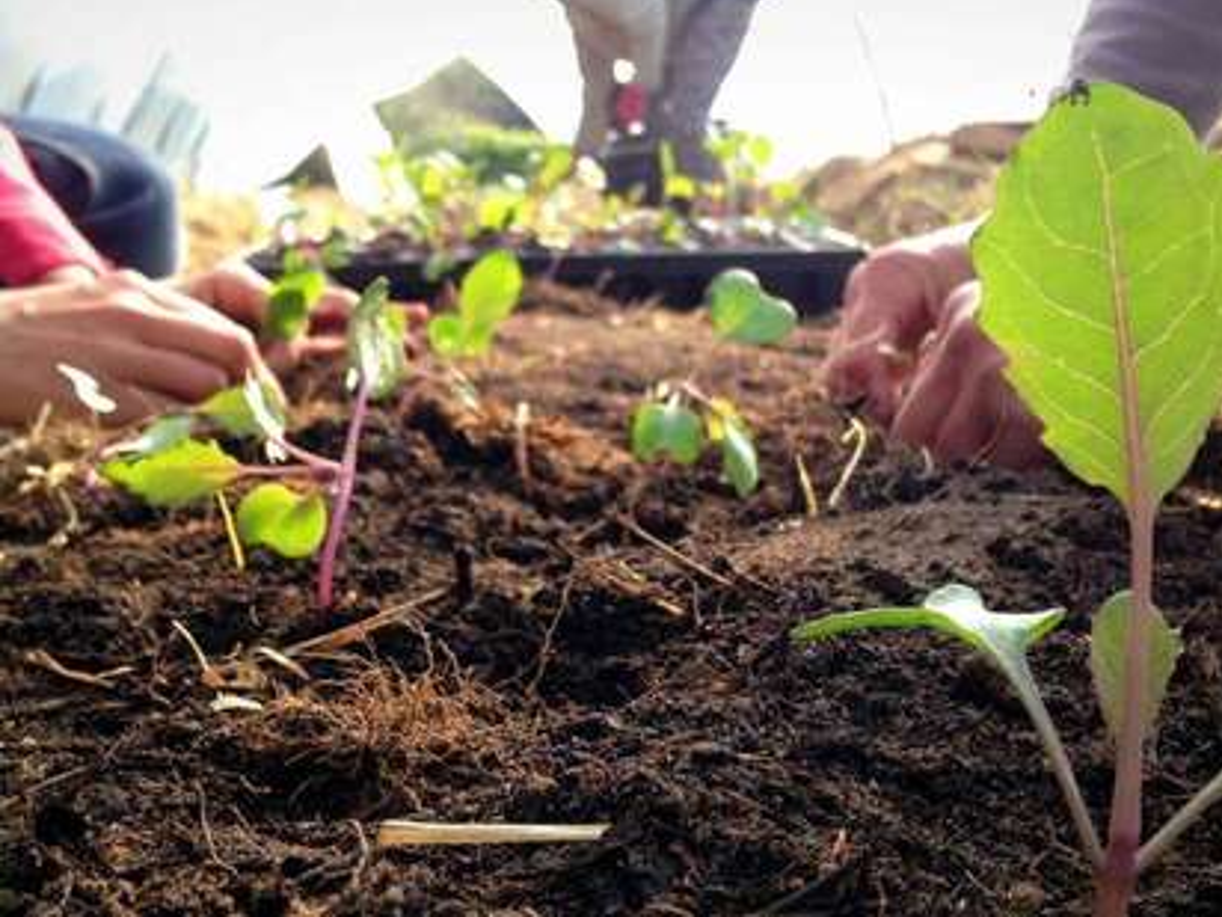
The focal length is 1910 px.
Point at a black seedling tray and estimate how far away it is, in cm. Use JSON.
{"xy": [621, 271], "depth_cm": 128.7}
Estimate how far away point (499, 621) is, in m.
0.49
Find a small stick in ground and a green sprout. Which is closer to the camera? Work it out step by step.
Small stick in ground: at (484, 835), depth ~ 38.1 cm
Green sprout: at (265, 422), depth ~ 50.8 cm
Comparison: 38.1 < 50.8
Closer: small stick in ground
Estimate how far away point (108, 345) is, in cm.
69.6
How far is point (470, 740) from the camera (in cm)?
42.9
